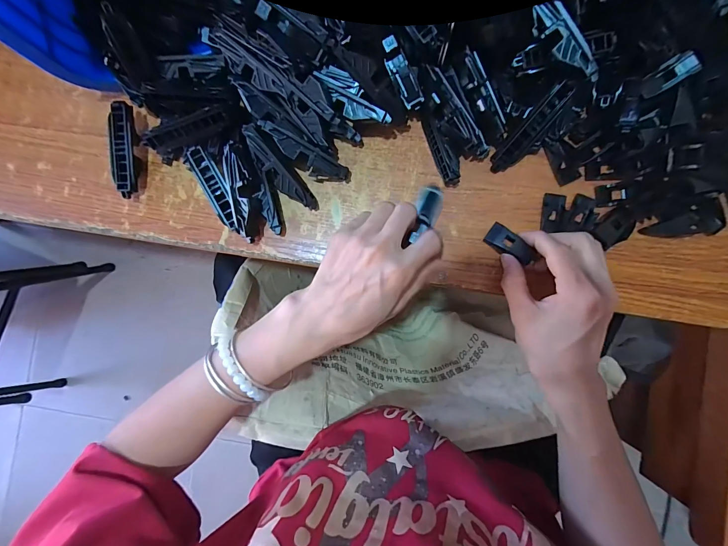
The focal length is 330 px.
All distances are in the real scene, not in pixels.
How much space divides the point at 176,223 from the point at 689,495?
1.811 feet

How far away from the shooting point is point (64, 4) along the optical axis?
0.882ft

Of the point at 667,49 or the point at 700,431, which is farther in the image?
the point at 700,431

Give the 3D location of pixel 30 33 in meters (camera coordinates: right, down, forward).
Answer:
(-0.243, -0.175, 0.237)

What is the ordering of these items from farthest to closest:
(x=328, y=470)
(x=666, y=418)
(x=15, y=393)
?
(x=15, y=393) > (x=666, y=418) > (x=328, y=470)

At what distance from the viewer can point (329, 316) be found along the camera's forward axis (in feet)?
0.772

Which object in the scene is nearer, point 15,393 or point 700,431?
point 700,431

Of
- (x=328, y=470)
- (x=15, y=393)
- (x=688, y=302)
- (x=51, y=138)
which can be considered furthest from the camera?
(x=15, y=393)

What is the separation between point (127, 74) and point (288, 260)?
0.197 metres

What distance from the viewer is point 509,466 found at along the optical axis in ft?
1.167

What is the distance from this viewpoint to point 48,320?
35.51 inches

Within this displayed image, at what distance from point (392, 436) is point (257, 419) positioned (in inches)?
5.13

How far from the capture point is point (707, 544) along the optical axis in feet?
0.942

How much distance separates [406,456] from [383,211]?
20.7cm

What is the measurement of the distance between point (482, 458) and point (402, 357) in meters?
0.158

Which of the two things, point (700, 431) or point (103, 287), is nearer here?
point (700, 431)

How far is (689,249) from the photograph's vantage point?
0.281 metres

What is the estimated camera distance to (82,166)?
1.007 feet

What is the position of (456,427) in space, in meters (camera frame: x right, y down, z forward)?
(0.098, 0.164, 0.346)

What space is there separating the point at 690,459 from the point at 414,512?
29.3 centimetres

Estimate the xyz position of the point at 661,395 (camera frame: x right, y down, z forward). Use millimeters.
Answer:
(336, 138, 368)

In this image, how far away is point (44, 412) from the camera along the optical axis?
0.893 m

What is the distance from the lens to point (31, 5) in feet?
0.801
